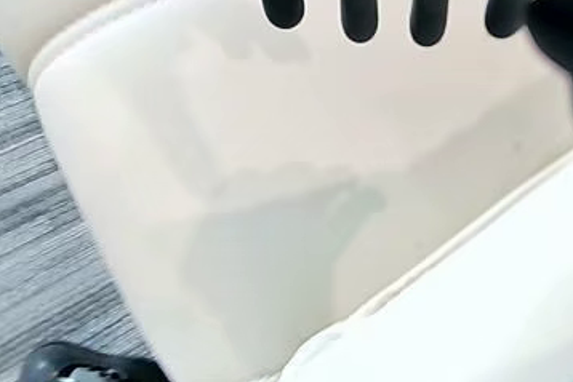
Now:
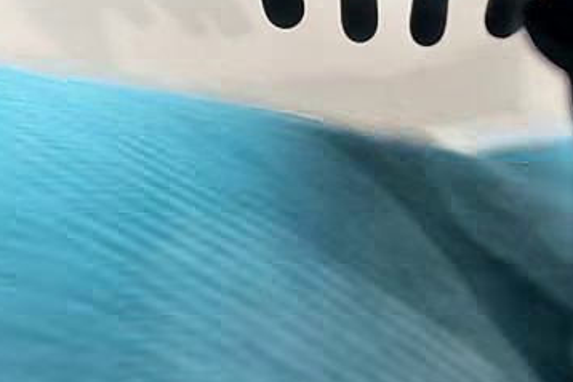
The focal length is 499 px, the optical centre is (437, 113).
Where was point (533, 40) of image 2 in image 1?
on the gripper
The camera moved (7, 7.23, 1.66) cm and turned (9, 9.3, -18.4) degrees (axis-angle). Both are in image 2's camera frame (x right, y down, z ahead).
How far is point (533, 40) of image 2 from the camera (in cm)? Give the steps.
In image 1: it moves with the camera, so can't triangulate
Estimated depth ≈ 7.2 cm
